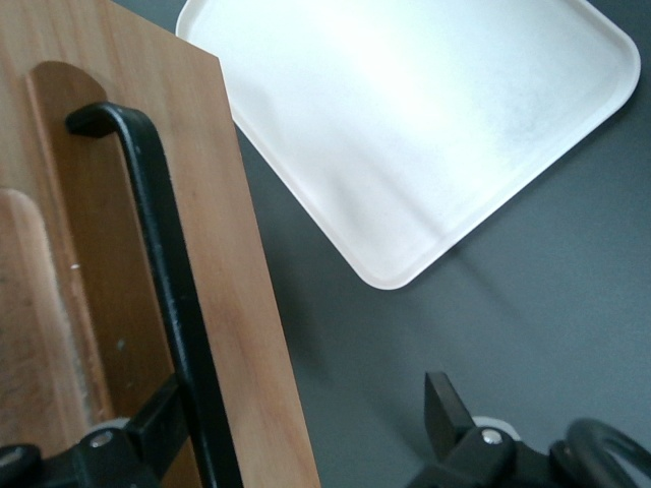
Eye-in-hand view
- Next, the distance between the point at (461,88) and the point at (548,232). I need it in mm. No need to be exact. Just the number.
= 135
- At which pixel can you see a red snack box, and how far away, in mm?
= no red snack box in view
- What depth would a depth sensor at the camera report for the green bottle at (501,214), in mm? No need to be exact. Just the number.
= not found
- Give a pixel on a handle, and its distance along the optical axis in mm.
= (168,275), 127mm
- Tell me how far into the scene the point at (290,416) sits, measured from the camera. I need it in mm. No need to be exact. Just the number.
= 217
